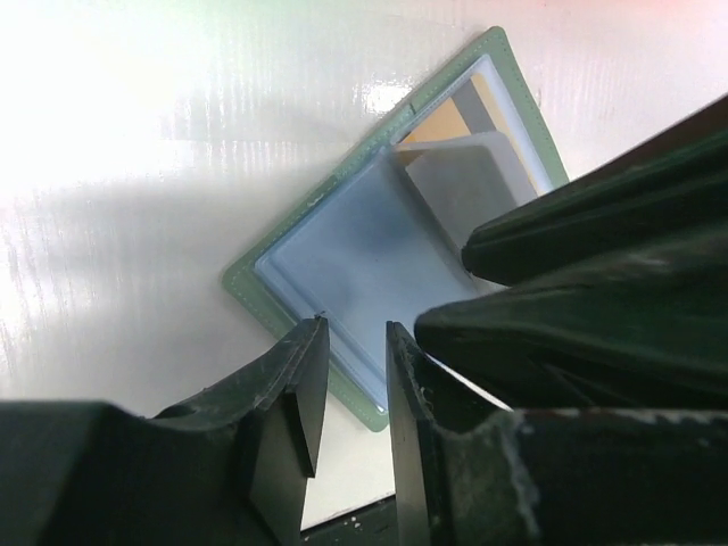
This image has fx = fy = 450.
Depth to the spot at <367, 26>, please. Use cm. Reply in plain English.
The spot at <367, 26> appears at a camera distance of 16.9 cm.
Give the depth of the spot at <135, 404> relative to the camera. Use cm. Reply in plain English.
The spot at <135, 404> lies at roughly 15.7 cm from the camera.
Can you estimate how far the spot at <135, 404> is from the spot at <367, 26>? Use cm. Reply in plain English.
Going straight from the spot at <367, 26> to the spot at <135, 404> covers 16.3 cm.
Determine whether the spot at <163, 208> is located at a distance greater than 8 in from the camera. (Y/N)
N
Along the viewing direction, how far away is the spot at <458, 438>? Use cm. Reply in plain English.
The spot at <458, 438> has a depth from the camera of 4.1 cm.
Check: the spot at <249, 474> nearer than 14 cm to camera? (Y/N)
Y
